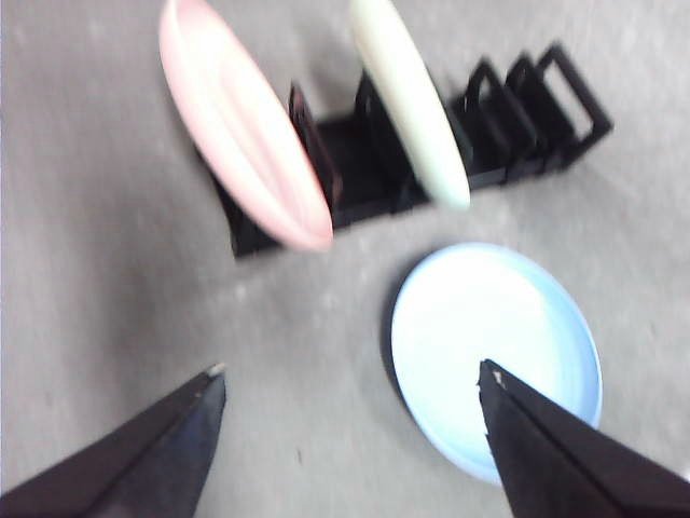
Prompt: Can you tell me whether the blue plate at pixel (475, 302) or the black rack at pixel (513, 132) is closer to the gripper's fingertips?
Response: The blue plate

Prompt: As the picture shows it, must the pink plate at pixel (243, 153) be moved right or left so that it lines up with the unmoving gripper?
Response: Right

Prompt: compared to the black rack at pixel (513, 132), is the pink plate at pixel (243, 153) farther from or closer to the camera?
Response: Closer

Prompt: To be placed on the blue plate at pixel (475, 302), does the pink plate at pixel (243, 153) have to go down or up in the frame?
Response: Down

